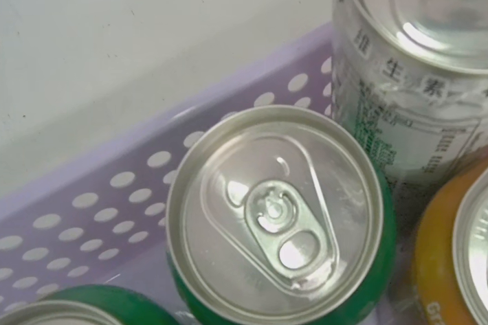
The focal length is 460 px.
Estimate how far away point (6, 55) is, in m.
0.275
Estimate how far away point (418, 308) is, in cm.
12.8
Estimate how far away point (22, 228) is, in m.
0.168
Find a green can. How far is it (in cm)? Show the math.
Pixel: (280, 210)
Edge pixels: (168, 243), (392, 217)
Span in the image = sqrt((392 - 168)^2 + (243 - 217)^2) = 226 px
Real span ≈ 5.7 cm
Distance = focal length * real span / span in the image = 460 * 5.7 / 226 = 11.6 cm
